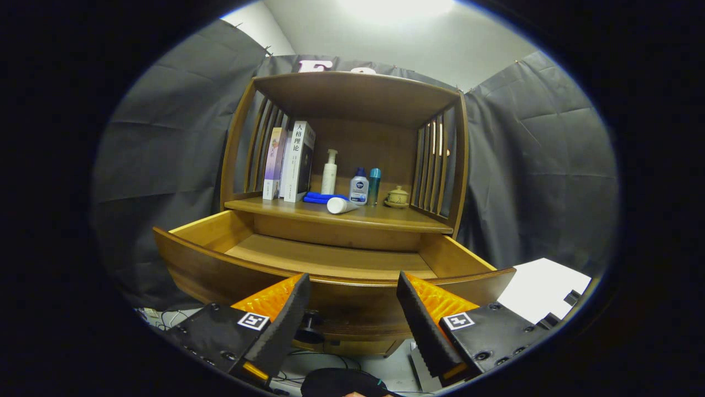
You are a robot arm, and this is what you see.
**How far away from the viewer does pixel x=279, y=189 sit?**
52.7 centimetres

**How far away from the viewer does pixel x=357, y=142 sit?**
67.9 centimetres

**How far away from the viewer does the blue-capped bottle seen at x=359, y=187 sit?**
58.2 centimetres

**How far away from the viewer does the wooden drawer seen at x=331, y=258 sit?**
40.0 centimetres

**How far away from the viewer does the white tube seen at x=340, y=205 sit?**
38.0 centimetres

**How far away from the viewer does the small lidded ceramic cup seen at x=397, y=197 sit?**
59.4 centimetres

